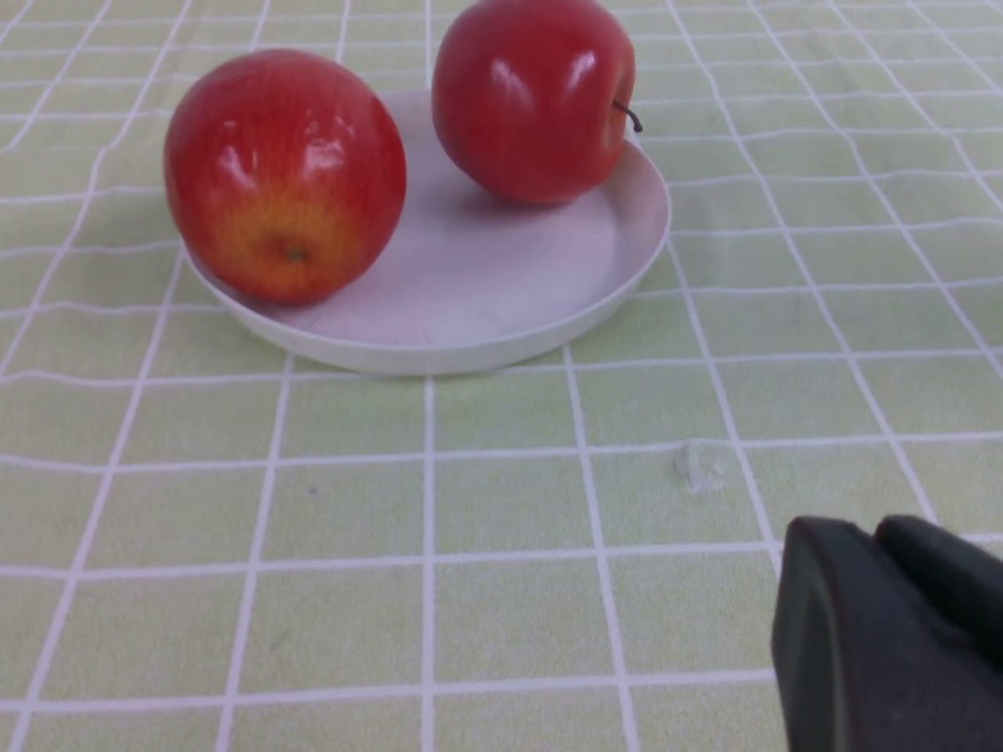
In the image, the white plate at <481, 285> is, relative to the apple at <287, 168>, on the right.
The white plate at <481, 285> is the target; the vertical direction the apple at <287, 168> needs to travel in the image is down.
